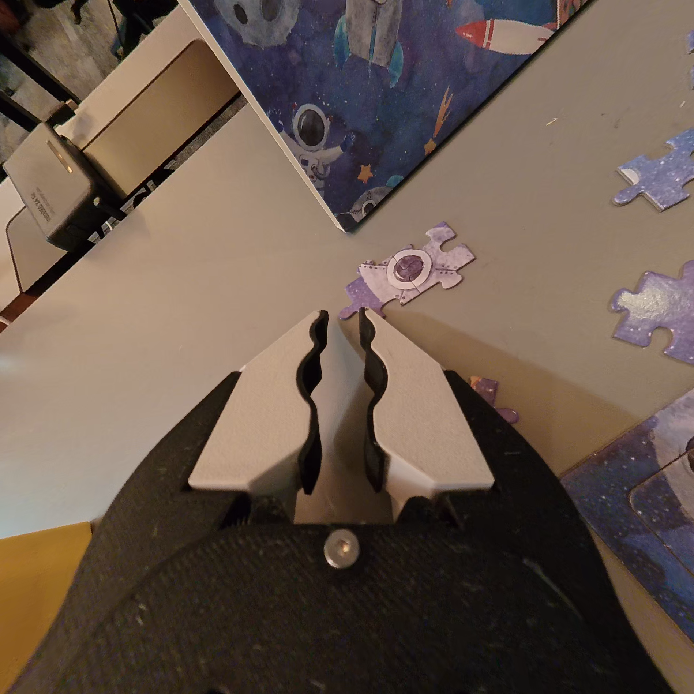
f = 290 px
From where this photo was taken, how far away is the box lid at (x=376, y=91)? Roughly is fine. Spell it out.

thirteen centimetres

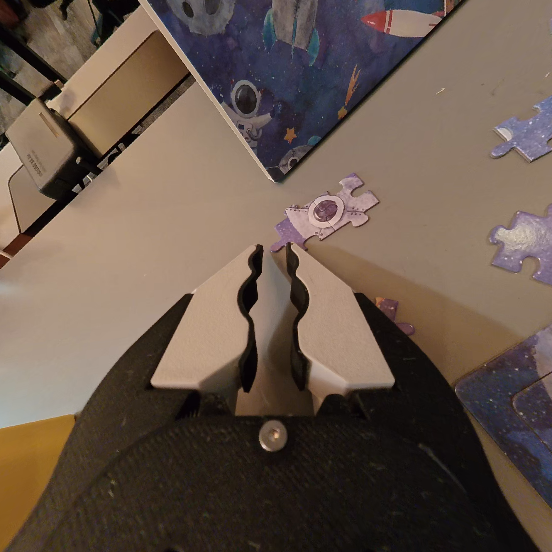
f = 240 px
From where this photo was taken, how far away is the space-picture box lid at (x=300, y=69)? Roughly is fine. Spell it out.

thirteen centimetres

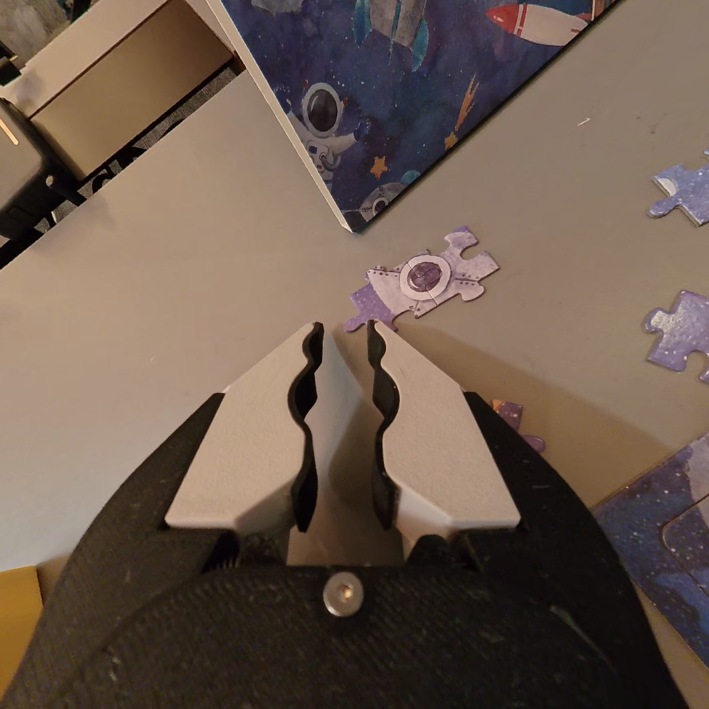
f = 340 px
From where this photo was taken, how far away is the grey table at (x=144, y=311)? Roughly is fine. Spell it out.

nineteen centimetres

